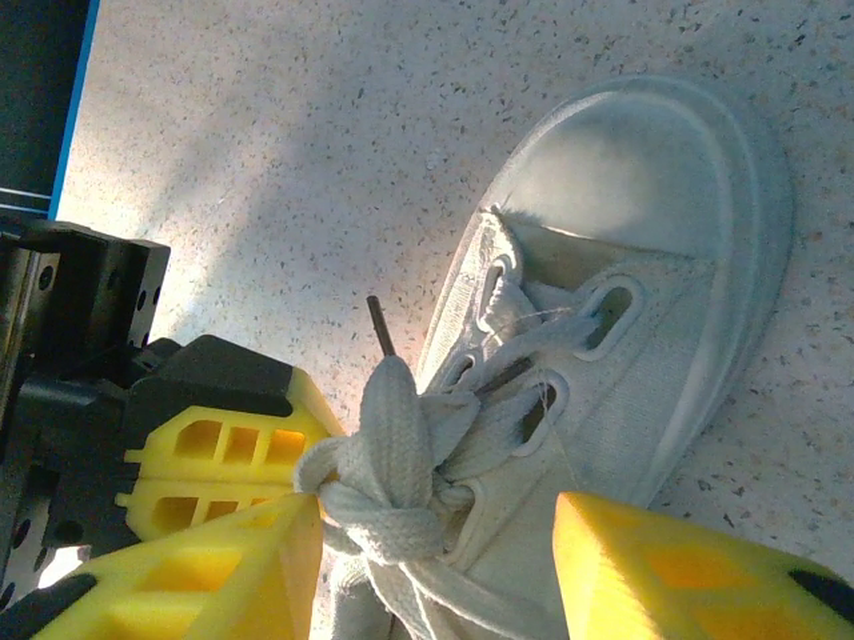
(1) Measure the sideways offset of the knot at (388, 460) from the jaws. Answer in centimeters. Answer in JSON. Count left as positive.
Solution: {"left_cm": 1.1}
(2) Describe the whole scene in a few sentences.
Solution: A pale canvas lace-up shoe rests on a light, speckled surface, with its laces tied near the bottom of the view. Yellow gripper fingers with cut-out slots reach in from the lower edge, and another yellow and black mechanical part sits at the left. A dark object with a blue edge is partly visible in the upper left corner.
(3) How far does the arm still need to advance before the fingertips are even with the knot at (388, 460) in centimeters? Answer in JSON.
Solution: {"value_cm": 2.7}
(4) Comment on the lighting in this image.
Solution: The lighting is uneven, with bright patches and soft shadows across the speckled surface.
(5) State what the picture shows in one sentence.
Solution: Yellow robotic gripper fingers are positioned around the tied laces of a pale shoe on a speckled surface.
